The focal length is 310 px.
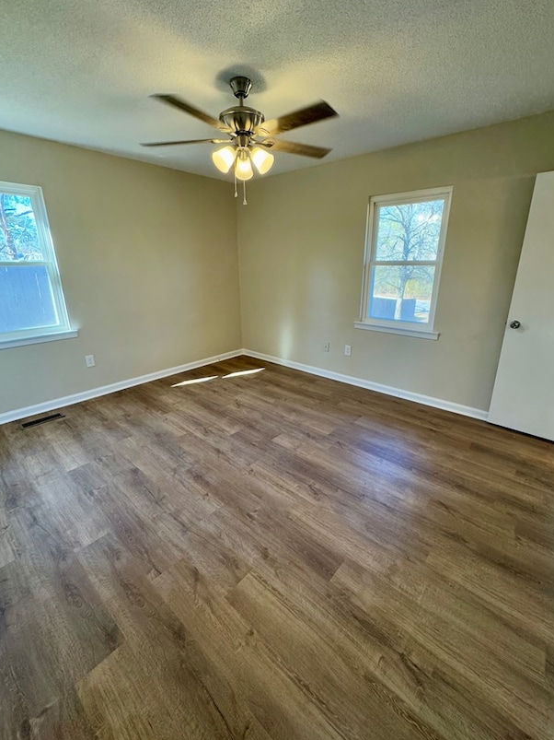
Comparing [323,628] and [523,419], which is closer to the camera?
[323,628]

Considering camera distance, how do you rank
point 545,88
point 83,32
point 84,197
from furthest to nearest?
point 84,197
point 545,88
point 83,32

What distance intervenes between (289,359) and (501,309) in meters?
2.51

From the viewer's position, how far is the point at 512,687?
1103 mm

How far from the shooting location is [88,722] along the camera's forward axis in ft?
3.40

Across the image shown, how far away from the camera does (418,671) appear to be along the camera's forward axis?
1156mm

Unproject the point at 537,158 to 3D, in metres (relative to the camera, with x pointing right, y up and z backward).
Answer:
(1.96, 1.59, -2.26)

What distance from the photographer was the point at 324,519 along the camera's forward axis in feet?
6.00

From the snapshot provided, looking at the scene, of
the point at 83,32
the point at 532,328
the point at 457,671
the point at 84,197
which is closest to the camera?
the point at 457,671

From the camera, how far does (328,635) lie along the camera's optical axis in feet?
4.16

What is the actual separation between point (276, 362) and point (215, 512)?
287 centimetres

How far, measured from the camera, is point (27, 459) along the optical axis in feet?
7.86

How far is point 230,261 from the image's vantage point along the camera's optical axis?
14.7 feet

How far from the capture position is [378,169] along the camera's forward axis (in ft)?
9.88

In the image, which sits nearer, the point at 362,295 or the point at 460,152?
the point at 460,152

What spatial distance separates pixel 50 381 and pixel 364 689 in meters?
3.47

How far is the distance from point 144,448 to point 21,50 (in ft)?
8.13

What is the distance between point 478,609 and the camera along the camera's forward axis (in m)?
1.35

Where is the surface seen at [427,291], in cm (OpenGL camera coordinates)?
(149, 78, -303)

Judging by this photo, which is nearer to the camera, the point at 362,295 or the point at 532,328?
the point at 532,328

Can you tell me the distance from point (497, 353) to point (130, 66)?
3.33m

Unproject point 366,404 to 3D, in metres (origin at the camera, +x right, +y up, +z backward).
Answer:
(0.95, -0.35, -3.26)

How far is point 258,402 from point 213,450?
3.02ft
